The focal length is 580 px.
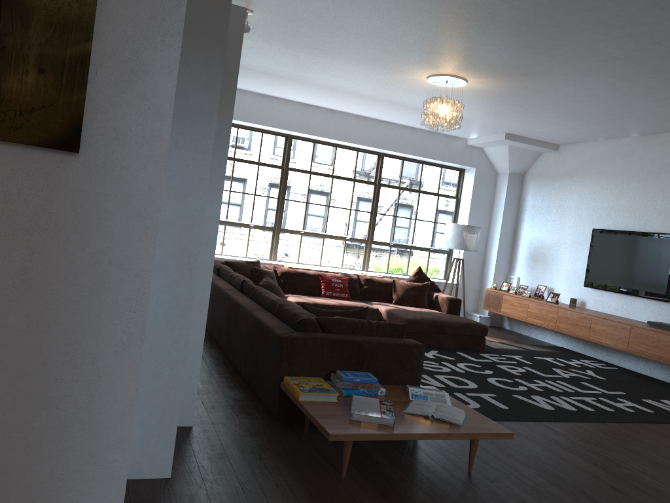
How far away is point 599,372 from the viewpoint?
6799mm

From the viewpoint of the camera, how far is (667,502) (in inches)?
127

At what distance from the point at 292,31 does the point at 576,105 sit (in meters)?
3.34

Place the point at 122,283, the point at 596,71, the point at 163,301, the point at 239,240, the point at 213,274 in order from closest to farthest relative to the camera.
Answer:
the point at 122,283, the point at 163,301, the point at 596,71, the point at 213,274, the point at 239,240

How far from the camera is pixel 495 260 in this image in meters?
9.57

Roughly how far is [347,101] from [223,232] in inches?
103

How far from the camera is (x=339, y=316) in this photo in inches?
167

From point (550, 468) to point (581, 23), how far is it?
3127 millimetres

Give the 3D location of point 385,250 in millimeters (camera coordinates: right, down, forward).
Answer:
(825, -16, 9558)

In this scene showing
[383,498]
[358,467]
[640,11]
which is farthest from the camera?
[640,11]

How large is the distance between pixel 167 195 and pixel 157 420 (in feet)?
3.37

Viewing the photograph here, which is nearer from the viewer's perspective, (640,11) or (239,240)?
(640,11)

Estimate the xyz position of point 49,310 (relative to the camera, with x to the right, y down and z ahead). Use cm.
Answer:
(-63, 13, 128)

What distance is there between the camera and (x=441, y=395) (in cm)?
367

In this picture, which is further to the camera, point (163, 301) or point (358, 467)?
point (358, 467)

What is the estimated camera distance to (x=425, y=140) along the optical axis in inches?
363

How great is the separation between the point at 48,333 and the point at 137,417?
147 cm

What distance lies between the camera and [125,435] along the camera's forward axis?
1.36m

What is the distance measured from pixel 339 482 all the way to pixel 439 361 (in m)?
3.45

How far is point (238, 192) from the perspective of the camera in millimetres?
8550

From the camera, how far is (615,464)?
3717 mm

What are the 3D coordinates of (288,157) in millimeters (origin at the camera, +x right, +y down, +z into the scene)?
(-705, -1414, 8741)
